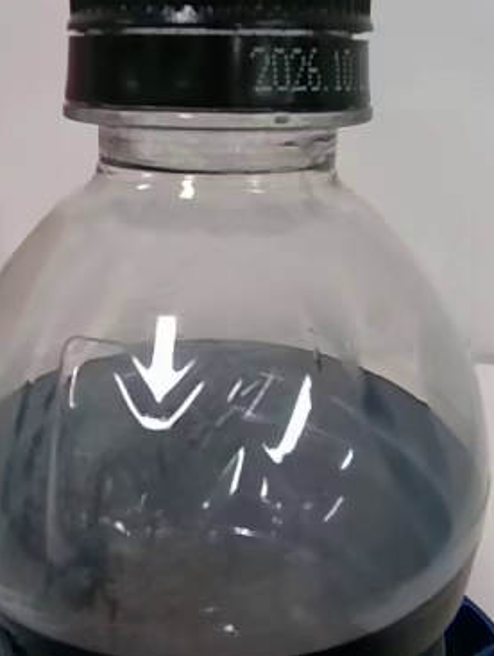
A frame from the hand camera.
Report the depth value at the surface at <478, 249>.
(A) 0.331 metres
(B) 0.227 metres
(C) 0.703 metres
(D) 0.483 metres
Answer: A
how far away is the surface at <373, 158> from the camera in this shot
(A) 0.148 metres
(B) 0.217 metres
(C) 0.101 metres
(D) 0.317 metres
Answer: D
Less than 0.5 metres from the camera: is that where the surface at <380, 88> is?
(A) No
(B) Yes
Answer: B
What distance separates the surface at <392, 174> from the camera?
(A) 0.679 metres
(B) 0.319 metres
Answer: B
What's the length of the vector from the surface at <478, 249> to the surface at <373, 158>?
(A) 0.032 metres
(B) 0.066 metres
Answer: B
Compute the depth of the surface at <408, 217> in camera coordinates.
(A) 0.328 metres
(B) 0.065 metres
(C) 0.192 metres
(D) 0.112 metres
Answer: A
